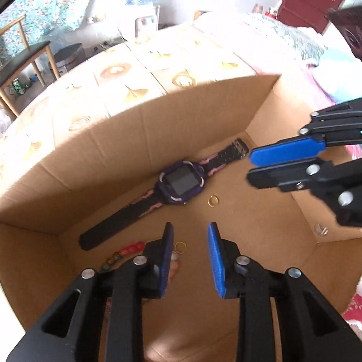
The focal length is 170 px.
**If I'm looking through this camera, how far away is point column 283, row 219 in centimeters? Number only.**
18.4

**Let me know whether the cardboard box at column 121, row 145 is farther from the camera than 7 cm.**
Yes.

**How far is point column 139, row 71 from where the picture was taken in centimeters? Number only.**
25.5

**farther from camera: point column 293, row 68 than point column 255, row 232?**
Yes.

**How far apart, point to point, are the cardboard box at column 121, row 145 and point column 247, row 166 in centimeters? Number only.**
15.1

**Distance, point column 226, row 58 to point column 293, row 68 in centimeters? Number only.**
18.8

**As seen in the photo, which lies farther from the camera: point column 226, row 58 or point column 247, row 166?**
point column 226, row 58

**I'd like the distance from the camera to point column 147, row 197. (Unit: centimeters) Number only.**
17.2

